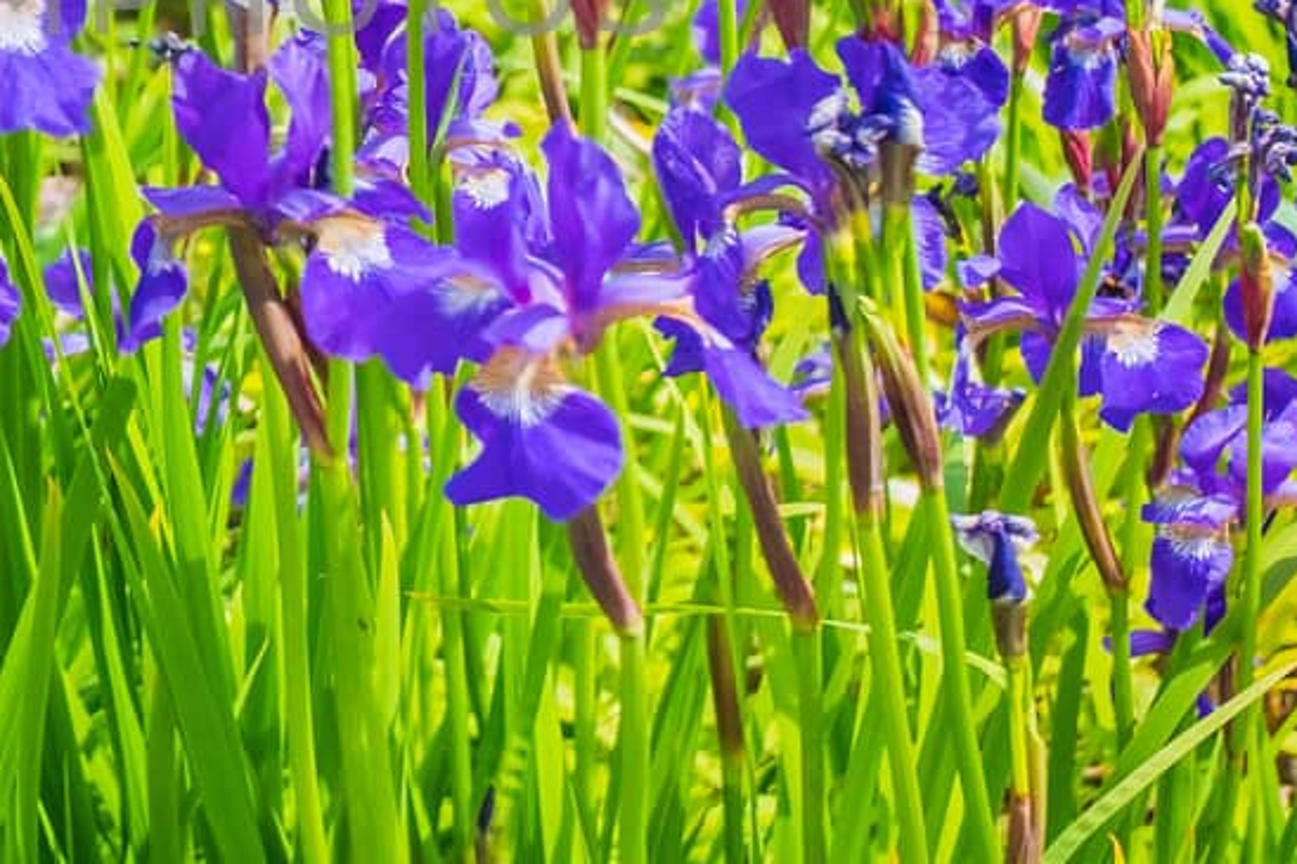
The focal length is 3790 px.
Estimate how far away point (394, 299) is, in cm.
89.2
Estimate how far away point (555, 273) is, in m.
0.90
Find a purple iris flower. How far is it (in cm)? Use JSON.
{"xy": [557, 330], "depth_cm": 88.8}
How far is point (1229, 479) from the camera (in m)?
1.06
